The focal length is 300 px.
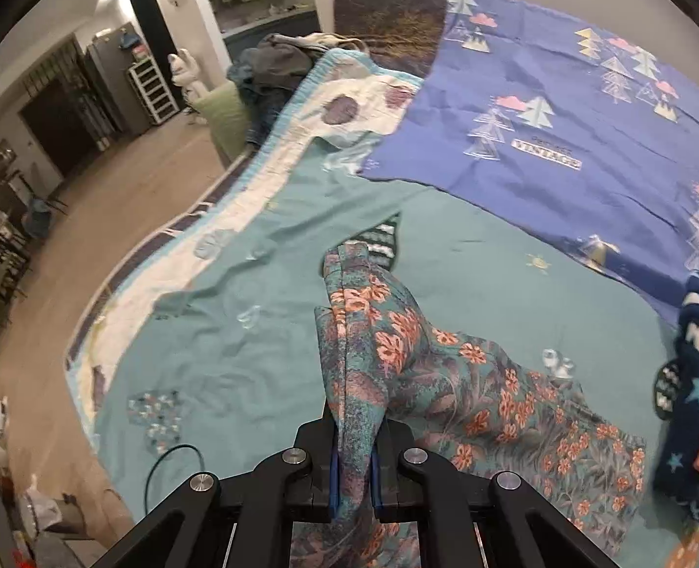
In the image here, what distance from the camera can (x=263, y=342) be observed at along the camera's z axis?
46.8 cm

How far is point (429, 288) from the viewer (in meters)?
0.411

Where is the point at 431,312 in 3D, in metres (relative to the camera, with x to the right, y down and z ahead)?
(0.109, 0.036, 0.389)

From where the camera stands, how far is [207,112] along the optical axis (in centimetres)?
72.6

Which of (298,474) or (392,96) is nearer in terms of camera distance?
(298,474)

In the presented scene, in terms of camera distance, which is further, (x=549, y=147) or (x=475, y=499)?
(x=549, y=147)

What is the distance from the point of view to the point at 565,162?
49.3cm

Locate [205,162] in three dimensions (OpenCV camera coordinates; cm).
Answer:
(-98.8, -86.6, 179.0)

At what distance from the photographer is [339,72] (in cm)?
72.8

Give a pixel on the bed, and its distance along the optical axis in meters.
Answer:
(255,359), 0.452 meters

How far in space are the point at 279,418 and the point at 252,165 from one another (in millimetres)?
668

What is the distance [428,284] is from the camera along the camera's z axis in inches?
16.30

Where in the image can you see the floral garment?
(500, 398)

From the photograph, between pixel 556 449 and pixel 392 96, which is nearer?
pixel 556 449

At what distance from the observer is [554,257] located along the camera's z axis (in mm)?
379

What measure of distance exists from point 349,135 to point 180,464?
795 millimetres

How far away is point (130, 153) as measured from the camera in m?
2.438

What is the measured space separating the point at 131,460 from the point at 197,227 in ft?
1.841

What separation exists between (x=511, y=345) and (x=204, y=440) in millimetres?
461
